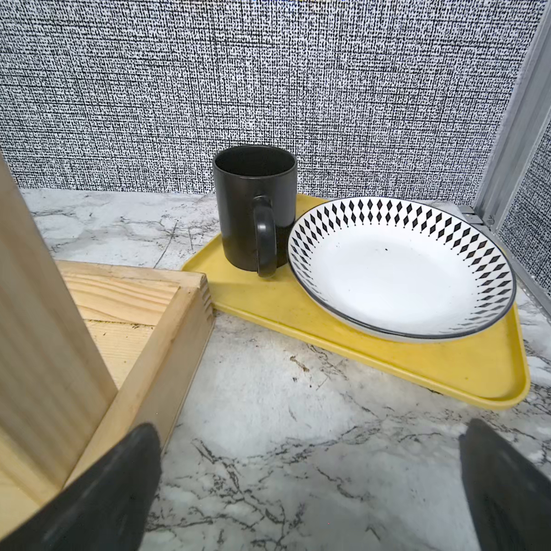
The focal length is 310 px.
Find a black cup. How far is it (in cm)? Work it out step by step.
Position in the image: (241, 165)
Endpoints: (255, 145), (255, 271)
Span in pixels = 271 - 145 = 126 px
Real span ≈ 12.0 cm
Depth = focal length * real span / span in pixels = 310 * 12.0 / 126 = 29.5 cm
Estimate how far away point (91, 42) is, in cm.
36.9
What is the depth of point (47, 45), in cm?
37.2
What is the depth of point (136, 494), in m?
0.083
